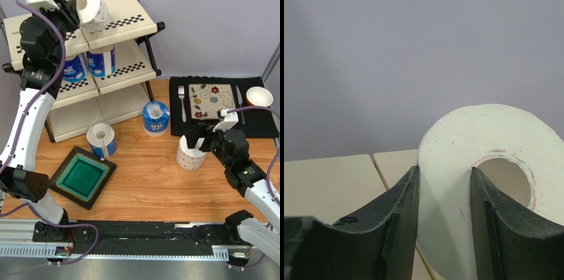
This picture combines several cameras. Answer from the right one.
How far does the plain white paper towel roll at (499, 140) sit to either side of the jaws? Tell me briefly.
That's 3.0 centimeters right.
How far is the plain white paper towel roll at (499, 140) beyond where the jaws currently end, along the gripper axis? Tell me briefly.
Around 1.3 centimeters forward.
